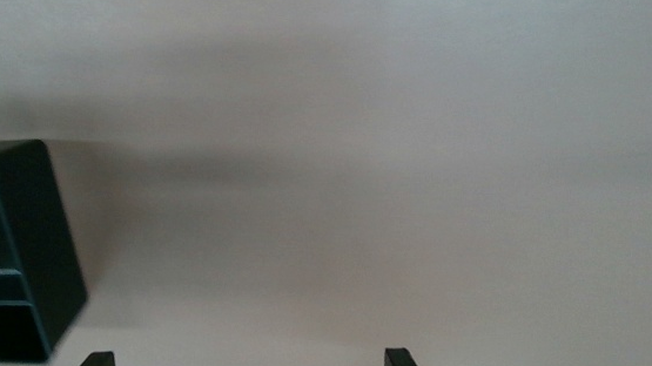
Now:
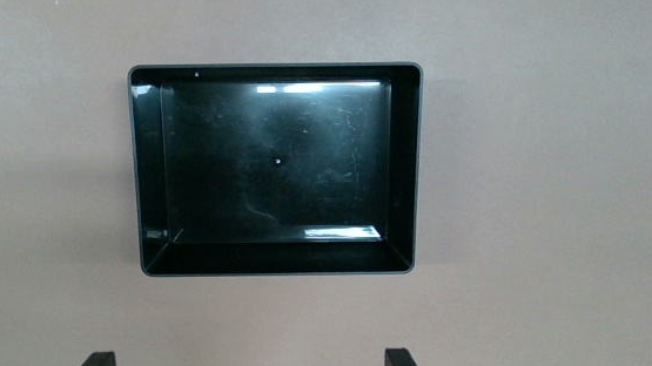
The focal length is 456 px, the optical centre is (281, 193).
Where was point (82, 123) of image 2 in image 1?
[259, 130]
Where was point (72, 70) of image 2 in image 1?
[245, 63]
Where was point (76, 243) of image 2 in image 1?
[252, 268]
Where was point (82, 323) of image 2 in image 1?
[259, 349]
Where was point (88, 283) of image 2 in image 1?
[266, 310]
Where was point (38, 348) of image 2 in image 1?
out of view
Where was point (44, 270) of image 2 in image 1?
[215, 295]
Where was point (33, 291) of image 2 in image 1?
[204, 316]
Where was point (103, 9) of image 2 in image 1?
out of view
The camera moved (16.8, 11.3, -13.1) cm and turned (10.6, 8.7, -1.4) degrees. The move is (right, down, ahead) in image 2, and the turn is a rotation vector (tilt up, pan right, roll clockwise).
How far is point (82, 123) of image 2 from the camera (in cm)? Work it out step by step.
In image 1: (259, 130)
Lens distortion: small
Corrected for the turn = (259, 130) rotated by (-10.6, -8.7, 1.4) degrees = (189, 213)
Parallax in x = 189 - 82 = 107 px
Pixels from centre = 189 - 281 = -92 px
Depth = (focal length · move right - pixels from centre · move ahead) / parallax = (456 · 16.8 - (-92) · (-13.1)) / 107 = (7660.8 - 1205.2) / 107 = 6455.6 / 107 = 60.3 cm
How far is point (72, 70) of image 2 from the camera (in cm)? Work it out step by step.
In image 1: (245, 63)
Lens distortion: small
Corrected for the turn = (245, 63) rotated by (-10.6, -8.7, 1.4) degrees = (178, 147)
Parallax in x = 178 - 72 = 106 px
Pixels from centre = 178 - 281 = -103 px
Depth = (focal length · move right - pixels from centre · move ahead) / parallax = (456 · 16.8 - (-103) · (-13.1)) / 106 = (7660.8 - 1349.3) / 106 = 6311.5 / 106 = 59.5 cm
